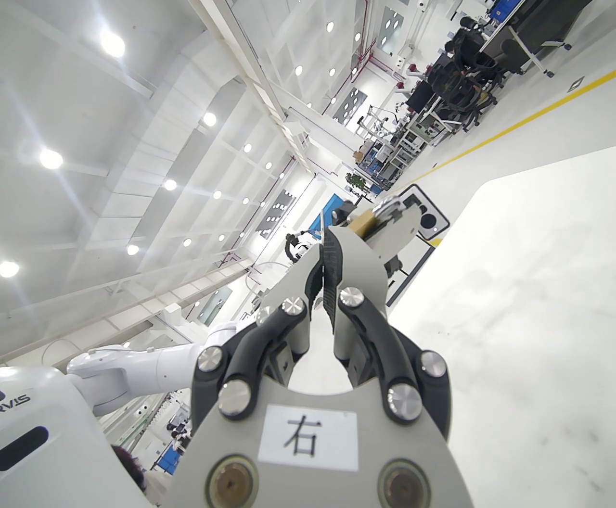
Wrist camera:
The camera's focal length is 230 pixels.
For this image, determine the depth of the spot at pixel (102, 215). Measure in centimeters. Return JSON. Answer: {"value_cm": 310}
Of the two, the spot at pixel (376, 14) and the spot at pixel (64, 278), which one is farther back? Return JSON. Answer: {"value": "spot at pixel (376, 14)"}
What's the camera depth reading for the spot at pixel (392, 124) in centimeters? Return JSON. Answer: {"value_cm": 609}
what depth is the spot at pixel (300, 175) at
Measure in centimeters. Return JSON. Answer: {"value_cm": 663}
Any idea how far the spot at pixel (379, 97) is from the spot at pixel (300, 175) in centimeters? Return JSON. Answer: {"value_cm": 306}
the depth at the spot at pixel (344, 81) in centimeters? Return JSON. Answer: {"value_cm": 650}
